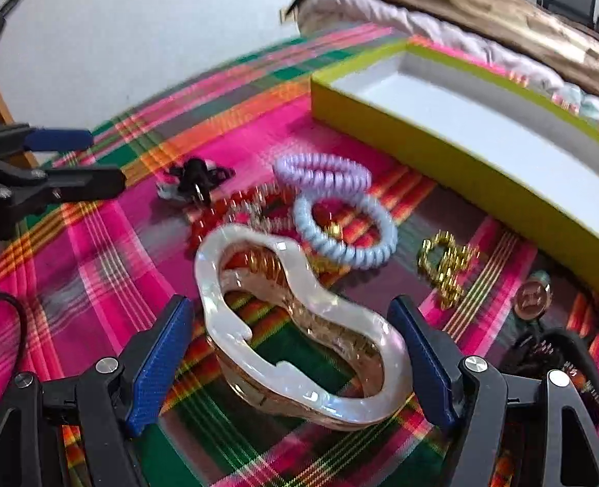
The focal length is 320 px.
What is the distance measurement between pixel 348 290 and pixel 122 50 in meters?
1.346

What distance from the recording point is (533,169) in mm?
182

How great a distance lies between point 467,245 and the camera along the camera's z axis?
15.3cm

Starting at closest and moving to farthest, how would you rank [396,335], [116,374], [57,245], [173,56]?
[116,374], [396,335], [57,245], [173,56]

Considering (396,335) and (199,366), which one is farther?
(199,366)

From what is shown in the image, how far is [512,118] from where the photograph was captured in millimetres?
221

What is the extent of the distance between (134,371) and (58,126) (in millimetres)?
1393

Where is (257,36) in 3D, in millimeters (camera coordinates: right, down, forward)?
(-199, -1009, 1305)

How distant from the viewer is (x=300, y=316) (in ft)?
0.366

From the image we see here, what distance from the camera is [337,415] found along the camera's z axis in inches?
3.30

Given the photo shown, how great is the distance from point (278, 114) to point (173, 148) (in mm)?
87

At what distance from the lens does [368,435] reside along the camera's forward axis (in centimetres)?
10.4

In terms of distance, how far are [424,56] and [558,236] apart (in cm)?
22.4

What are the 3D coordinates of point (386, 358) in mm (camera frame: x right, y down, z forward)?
(27, 36, 93)

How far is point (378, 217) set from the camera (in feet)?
0.521

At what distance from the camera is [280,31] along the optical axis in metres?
1.365

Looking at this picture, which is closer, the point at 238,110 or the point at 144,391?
the point at 144,391

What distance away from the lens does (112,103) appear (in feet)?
3.516

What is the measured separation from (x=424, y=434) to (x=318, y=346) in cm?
5.9

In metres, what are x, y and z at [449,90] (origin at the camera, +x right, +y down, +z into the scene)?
(0.144, -0.141, 0.250)

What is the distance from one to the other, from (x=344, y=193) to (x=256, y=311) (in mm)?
73

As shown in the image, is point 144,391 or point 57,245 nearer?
point 144,391

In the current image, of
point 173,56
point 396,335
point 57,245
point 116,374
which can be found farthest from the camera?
point 173,56
